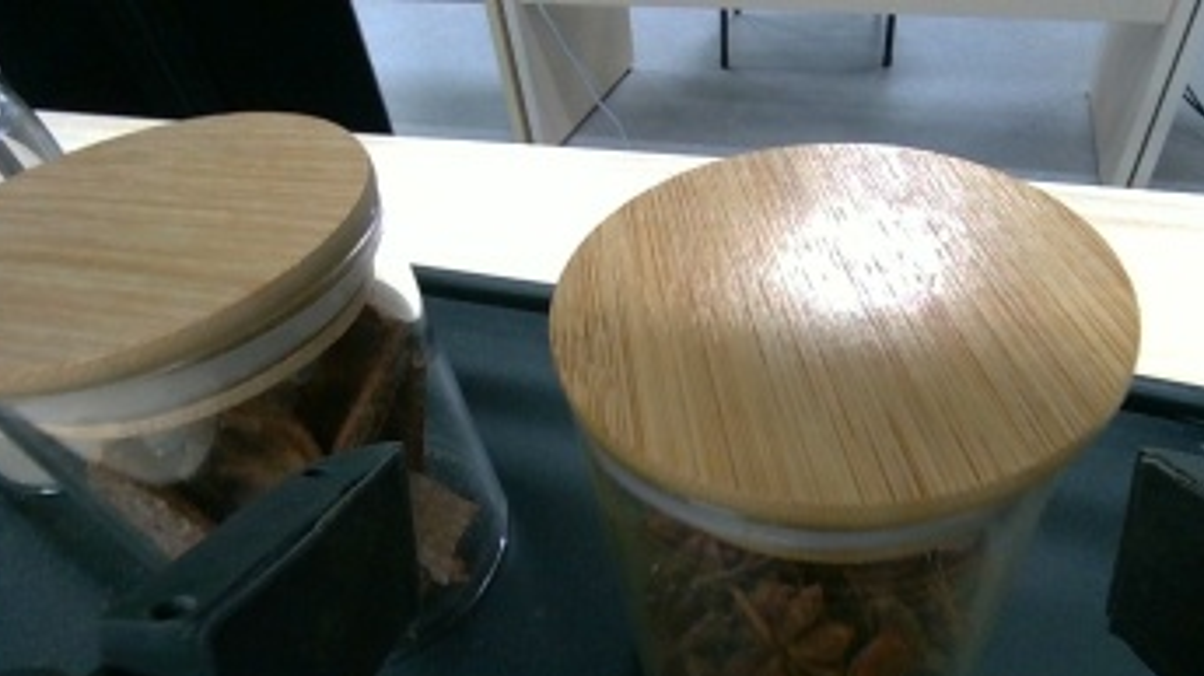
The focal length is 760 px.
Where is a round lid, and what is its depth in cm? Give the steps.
Location: (845, 313)
Edges: (551, 338), (1139, 338)
Size in the image = 1139 - 551 = 588 px
Real size: about 6.5 cm
Distance = focal length * real size / size in the image = 760 * 6.5 / 588 = 8.4 cm
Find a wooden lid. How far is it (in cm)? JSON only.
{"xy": [141, 253], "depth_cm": 10.4}
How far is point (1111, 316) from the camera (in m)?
0.083
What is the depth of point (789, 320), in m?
0.088
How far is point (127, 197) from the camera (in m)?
0.115
